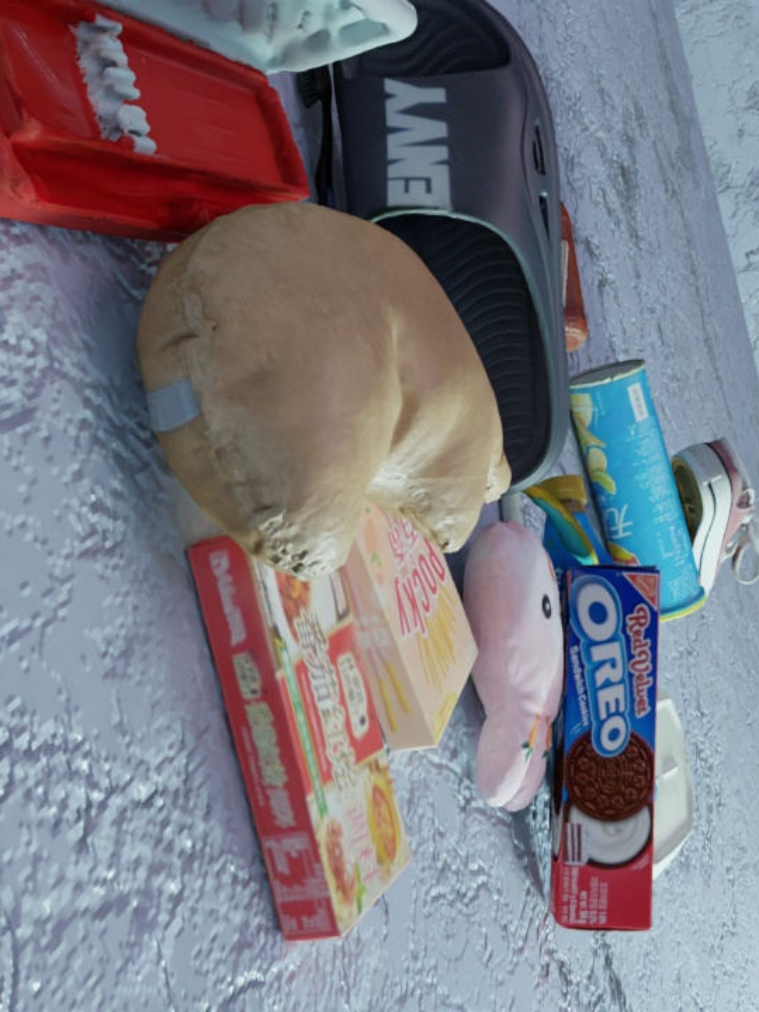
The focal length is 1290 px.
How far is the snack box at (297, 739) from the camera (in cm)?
49.7
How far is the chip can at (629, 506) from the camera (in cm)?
106.9
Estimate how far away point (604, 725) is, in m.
0.726
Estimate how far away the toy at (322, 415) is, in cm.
51.2
